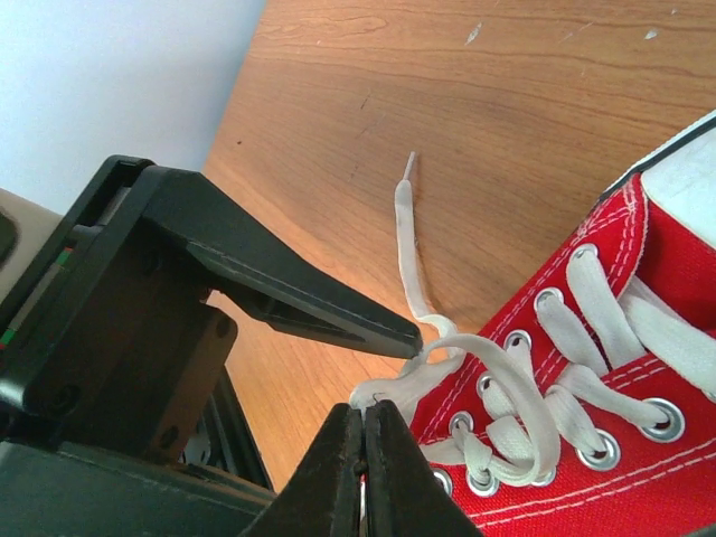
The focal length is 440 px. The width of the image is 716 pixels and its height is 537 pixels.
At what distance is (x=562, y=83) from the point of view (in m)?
0.195

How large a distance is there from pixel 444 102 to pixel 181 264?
18.4 centimetres

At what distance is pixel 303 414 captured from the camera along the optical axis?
0.300 m

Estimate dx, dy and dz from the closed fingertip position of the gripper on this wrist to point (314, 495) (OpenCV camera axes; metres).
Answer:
(-0.007, -0.004, -0.039)

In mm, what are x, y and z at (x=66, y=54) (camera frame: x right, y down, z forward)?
(-363, -265, 538)

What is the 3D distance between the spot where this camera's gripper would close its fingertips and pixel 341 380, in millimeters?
185

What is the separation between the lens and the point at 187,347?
148 millimetres

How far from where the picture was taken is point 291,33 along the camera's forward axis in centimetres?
47.2

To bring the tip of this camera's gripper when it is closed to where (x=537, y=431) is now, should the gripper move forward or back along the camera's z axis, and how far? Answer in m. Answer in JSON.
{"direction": "forward", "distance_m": 0.017}

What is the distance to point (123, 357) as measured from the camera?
12.2 centimetres

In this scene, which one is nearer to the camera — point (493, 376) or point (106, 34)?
point (493, 376)

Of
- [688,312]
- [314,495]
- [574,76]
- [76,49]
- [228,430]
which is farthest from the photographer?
[76,49]

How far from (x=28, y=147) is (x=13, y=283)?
585 mm

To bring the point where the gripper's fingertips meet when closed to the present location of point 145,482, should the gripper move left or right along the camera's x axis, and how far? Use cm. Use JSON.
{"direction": "left", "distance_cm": 4.7}

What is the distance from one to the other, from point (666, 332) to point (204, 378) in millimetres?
141

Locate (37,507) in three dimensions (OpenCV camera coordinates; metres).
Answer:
(-0.066, 0.050, 0.090)

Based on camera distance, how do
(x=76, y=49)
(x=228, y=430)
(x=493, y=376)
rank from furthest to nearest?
(x=76, y=49), (x=228, y=430), (x=493, y=376)

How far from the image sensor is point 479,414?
0.136m

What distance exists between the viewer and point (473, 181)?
0.736 ft

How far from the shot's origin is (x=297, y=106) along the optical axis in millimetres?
417

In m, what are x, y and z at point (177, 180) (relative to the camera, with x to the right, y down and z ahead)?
(-0.051, -0.024, 0.122)

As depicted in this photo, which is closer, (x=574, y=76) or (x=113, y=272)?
(x=113, y=272)

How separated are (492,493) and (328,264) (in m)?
0.214

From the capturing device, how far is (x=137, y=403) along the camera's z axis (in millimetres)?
130

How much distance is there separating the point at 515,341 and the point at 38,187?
672 millimetres

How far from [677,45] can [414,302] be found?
0.152 meters
